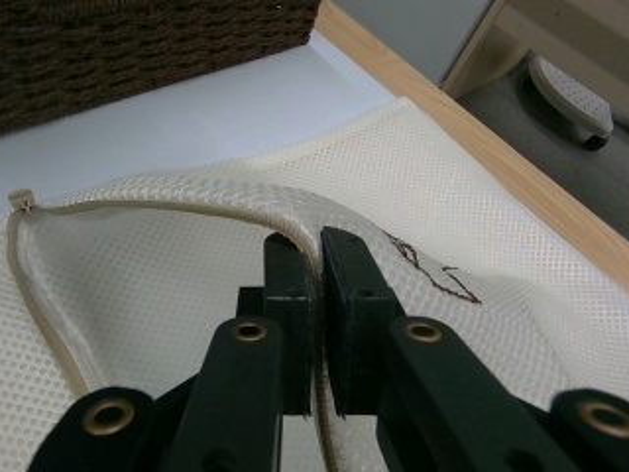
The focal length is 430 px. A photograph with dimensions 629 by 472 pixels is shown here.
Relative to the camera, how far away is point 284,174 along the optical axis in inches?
11.20

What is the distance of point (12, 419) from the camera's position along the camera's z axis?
15.8 centimetres

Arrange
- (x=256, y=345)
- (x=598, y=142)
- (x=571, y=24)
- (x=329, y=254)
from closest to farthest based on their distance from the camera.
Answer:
1. (x=256, y=345)
2. (x=329, y=254)
3. (x=571, y=24)
4. (x=598, y=142)

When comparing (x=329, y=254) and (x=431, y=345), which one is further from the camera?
(x=329, y=254)

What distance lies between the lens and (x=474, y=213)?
0.31 metres

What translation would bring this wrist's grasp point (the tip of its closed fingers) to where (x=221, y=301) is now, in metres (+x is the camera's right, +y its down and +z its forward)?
(-0.047, 0.028, 0.105)

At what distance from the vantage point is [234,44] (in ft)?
1.05

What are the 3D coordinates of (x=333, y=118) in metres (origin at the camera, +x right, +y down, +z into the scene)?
(0.014, -0.091, 0.334)

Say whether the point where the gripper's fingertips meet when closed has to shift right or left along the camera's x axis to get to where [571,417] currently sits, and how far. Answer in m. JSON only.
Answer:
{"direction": "right", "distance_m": 0.035}

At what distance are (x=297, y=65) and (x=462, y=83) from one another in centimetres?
131.6

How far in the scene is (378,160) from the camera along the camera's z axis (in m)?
0.31

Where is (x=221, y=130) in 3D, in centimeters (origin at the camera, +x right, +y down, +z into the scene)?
(-6.5, -7.3, 29.3)

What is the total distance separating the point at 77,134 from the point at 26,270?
0.10 metres

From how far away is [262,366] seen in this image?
6.1 centimetres

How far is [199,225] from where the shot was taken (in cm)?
23.6

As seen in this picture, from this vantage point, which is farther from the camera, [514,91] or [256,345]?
[514,91]

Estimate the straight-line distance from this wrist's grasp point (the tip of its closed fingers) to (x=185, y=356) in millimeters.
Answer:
113

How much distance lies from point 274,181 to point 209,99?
8.8 centimetres

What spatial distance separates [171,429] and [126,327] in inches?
6.00

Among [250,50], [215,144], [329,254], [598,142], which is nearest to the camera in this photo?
[329,254]

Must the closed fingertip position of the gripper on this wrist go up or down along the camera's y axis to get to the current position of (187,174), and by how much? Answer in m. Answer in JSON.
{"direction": "up", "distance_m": 0.045}

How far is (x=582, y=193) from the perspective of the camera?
1.47m

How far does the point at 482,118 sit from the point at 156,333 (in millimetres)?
1591

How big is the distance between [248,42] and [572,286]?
0.944 ft

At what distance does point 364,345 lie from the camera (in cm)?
7.7

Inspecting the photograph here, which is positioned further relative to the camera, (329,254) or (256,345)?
(329,254)

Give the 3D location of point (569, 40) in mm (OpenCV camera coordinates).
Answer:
(660, -511, 1173)
